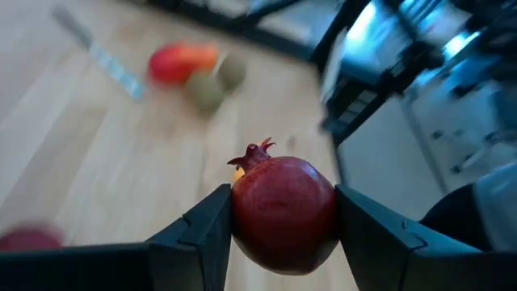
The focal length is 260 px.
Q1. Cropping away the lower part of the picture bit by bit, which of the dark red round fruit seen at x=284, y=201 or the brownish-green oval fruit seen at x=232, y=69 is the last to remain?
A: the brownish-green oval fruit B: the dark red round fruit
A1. A

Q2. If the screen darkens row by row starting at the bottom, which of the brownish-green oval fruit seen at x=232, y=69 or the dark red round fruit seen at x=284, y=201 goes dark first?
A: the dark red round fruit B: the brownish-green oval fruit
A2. A

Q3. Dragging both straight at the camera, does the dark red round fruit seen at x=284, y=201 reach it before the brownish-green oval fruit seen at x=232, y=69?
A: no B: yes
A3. B

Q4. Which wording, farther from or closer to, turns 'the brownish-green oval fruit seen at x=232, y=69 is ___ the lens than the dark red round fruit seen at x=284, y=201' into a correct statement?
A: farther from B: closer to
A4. A

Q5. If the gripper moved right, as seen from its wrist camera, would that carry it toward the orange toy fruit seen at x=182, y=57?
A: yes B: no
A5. B

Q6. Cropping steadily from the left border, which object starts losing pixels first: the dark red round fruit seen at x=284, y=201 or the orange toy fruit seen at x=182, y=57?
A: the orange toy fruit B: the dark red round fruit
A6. A

